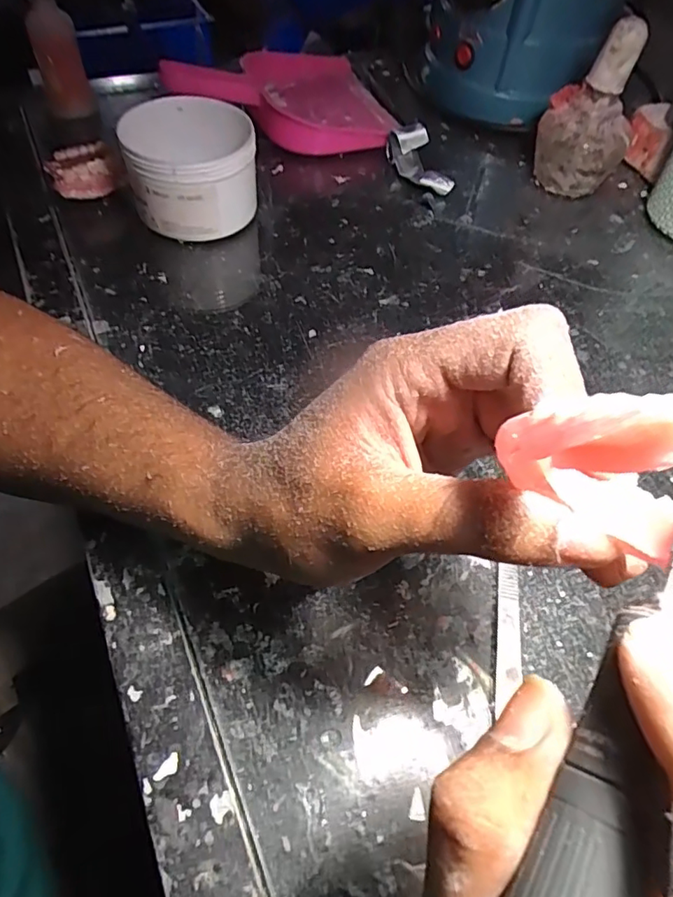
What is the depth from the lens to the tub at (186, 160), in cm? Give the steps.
Edge pixels: (186, 96), (186, 242)
Real span across the view ≈ 10.8 cm
Span in the image = 242 - 96 = 146 px
Focal length ≈ 550 px
Depth = focal length · real span / span in the image = 550 · 10.8 / 146 = 40.7 cm
